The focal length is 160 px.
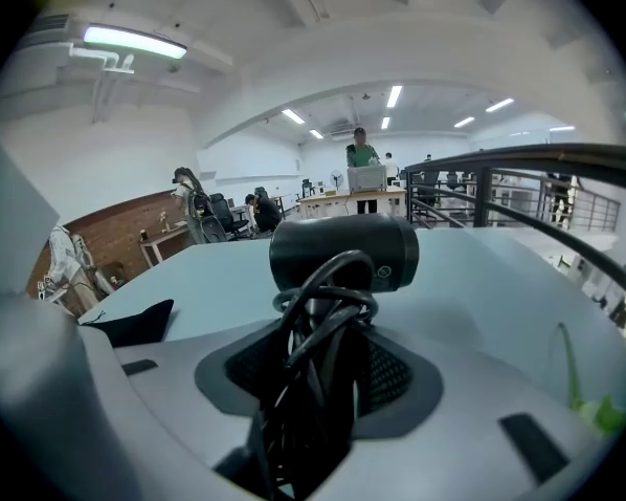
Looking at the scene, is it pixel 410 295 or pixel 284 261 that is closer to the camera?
pixel 284 261

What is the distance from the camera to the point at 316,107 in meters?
3.893

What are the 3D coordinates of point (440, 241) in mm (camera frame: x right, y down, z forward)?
(288, -19, 300)

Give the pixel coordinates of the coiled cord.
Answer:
(316,400)

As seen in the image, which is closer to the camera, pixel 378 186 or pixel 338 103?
pixel 378 186

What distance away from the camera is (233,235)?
10.881 feet

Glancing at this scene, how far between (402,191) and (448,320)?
5.213 ft

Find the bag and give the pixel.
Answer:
(134, 323)

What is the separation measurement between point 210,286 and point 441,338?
0.385 meters

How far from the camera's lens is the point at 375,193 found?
149.9 centimetres

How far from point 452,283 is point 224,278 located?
421 millimetres

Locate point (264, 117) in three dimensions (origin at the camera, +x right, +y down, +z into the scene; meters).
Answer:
(-0.777, -2.068, 1.985)

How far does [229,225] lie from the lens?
3.112m

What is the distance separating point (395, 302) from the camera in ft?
0.603

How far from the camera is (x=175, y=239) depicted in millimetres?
2453

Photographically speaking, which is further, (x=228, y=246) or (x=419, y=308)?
(x=228, y=246)

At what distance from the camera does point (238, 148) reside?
3512 mm

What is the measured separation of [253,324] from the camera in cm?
19.1

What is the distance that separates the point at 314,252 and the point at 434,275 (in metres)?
0.217

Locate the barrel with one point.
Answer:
(343, 252)
